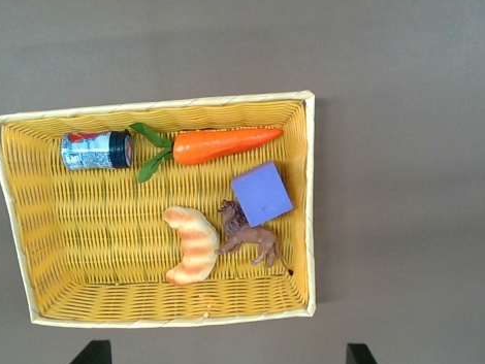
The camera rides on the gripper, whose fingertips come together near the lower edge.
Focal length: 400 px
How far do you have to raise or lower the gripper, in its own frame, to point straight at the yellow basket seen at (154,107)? Up 5.5 inches.
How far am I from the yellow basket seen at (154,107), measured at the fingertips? 14.6 inches.
